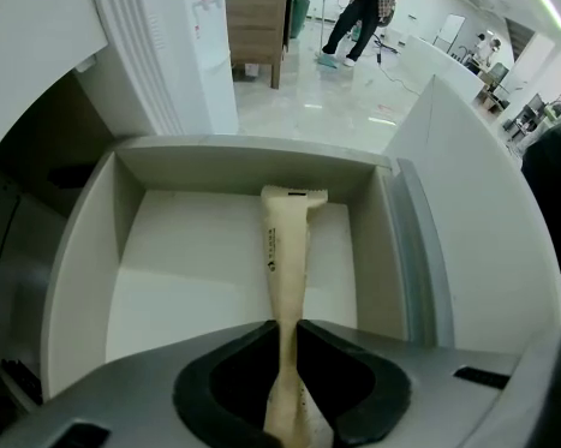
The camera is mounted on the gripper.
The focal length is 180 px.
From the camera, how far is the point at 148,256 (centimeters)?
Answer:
13.5
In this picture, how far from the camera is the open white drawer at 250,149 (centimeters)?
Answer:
12.2
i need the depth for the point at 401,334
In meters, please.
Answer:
0.082
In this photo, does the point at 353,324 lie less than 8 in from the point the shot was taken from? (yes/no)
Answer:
Yes
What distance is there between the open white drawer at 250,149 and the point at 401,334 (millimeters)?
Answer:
153
